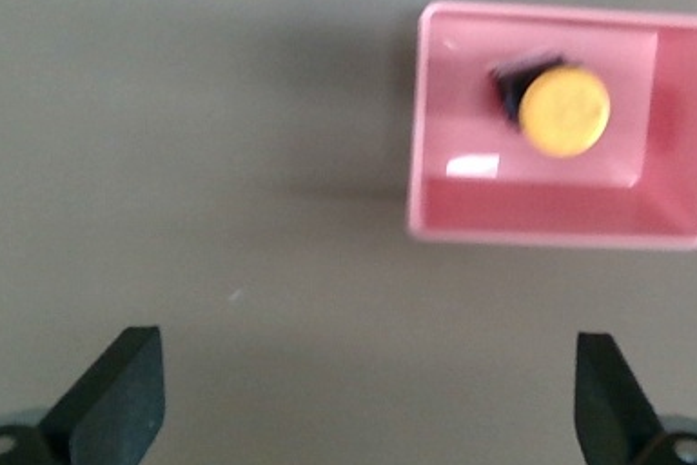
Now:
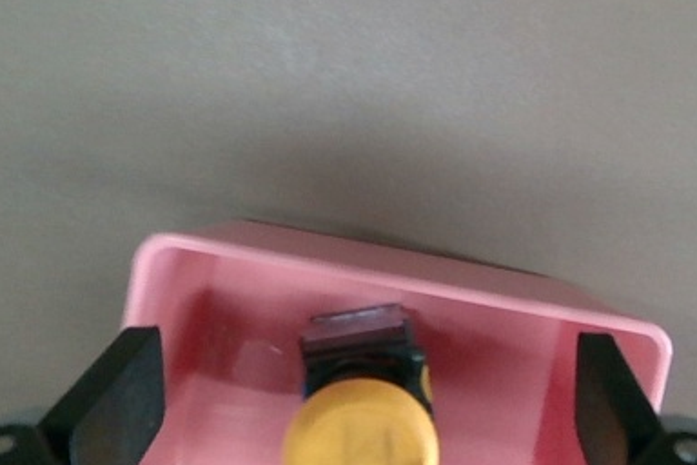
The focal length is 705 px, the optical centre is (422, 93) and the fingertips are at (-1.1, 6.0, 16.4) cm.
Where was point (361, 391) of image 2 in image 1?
[559, 72]
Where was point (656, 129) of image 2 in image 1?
out of view
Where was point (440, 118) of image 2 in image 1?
out of view
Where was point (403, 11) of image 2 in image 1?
out of view
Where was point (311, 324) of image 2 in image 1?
[498, 70]
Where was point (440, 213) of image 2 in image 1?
out of view
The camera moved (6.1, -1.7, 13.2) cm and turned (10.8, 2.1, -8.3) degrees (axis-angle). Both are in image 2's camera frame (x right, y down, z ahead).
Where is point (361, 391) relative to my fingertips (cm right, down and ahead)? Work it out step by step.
Same point in image 1: (559, 72)
Lens distortion: small
Without the rotation = (559, 72) rotated by (-10.8, -2.1, 8.3) degrees = (526, 224)
Parallax in y = 224 - 391 = -167 px
Pixels from centre = 224 - 93 = 131 px
Depth = (focal length * move down - pixels from centre * move ahead) / parallax = (705 * (-1.7) - 131 * 13.2) / (-167) = (-1198.5 - 1729.2) / (-167) = -2927.7 / (-167) = 17.5 cm
Right of the camera = (x - centre x) * depth / focal length = (361 - 422) * 17.5 / 705 = -1.5 cm
Down from the camera = (y - centre y) * depth / focal length = (391 - 93) * 17.5 / 705 = 7.4 cm
From the fingertips = (right, down, depth) - fingertips = (-1.5, 7.4, 17.5) - (-1.1, 6.0, 16.4) = (-0.4, 1.4, 1.1) cm
Would closing now pinch that exact spot? maybe
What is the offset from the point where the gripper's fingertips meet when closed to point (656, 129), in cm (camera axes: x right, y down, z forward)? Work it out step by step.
Same point in image 1: out of view, so can't triangulate
Depth: about 26.2 cm
Right of the camera = (x - centre x) * depth / focal length = (656 - 422) * 26.2 / 705 = 8.7 cm
Down from the camera = (y - centre y) * depth / focal length = (129 - 93) * 26.2 / 705 = 1.3 cm
From the fingertips = (right, down, depth) - fingertips = (8.7, 1.3, 26.2) - (-1.1, 6.0, 16.4) = (9.8, -4.7, 9.8) cm
Would closing now pinch that exact spot? no
